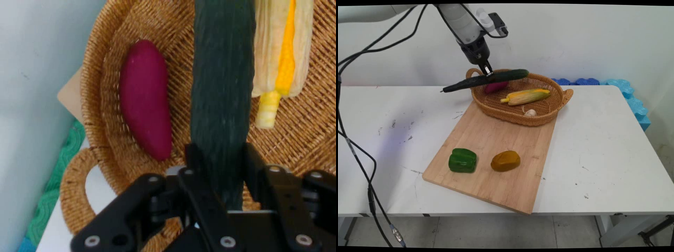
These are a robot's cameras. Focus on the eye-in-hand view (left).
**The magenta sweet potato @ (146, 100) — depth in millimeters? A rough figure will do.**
294

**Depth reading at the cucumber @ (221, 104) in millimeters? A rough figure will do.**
175

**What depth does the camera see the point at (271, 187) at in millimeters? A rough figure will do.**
127

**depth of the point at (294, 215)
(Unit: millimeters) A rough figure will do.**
107

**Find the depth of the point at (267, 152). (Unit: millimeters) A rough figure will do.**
308

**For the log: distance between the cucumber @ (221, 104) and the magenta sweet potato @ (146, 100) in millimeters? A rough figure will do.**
130

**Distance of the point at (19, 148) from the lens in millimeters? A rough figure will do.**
529

